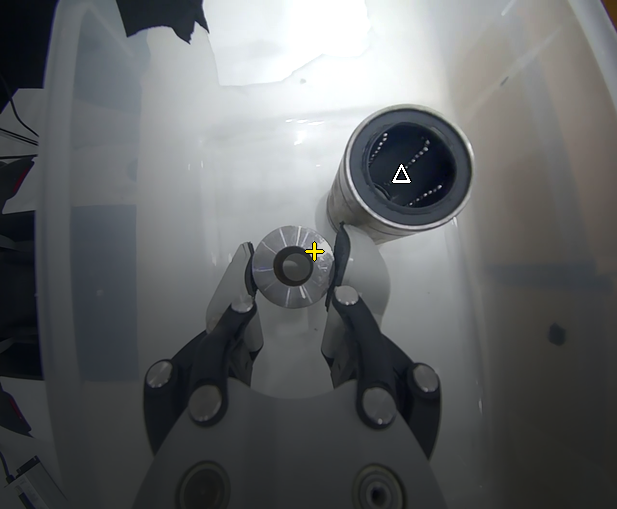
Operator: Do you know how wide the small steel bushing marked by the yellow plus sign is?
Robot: 3.7 cm
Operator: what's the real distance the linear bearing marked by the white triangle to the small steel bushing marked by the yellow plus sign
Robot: 6.4 cm
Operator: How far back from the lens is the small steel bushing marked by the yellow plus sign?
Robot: 10.6 cm
